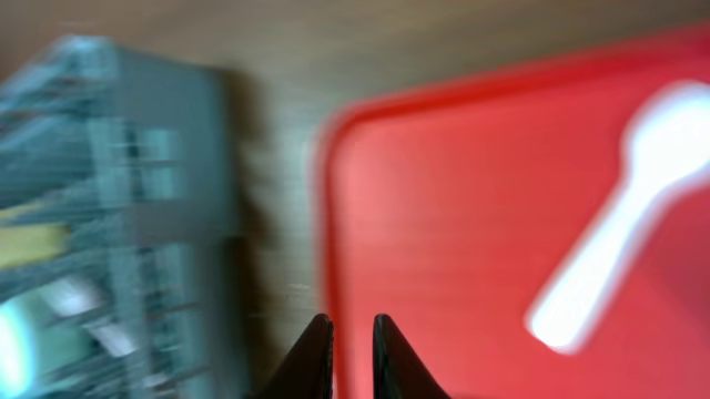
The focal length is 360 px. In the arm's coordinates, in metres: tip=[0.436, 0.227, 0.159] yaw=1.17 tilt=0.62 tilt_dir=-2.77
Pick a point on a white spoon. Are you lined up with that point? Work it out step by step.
White spoon: at (667, 139)
Going straight down, the gripper lands at: (463, 250)
Offset right in the picture ≈ 0.109 m
Offset up in the picture ≈ 0.069 m
Picture right, in the arm's axes = (cos(yaw), sin(yaw)) = (cos(1.17), sin(1.17)) = (0.390, 0.921)
Picture up, in the arm's axes = (-sin(yaw), cos(yaw)) = (-0.921, 0.390)
Move = offset right × picture right + offset up × picture up = 0.109 × (0.390, 0.921) + 0.069 × (-0.921, 0.390) = (-0.021, 0.127) m
Goal = tip + move = (0.436, 0.227) + (-0.021, 0.127) = (0.415, 0.354) m
Distance to move = √((-0.021)² + 0.127²) = 0.129 m
Lined up (within 0.02 m)? 0.129 ≥ 0.02, so no
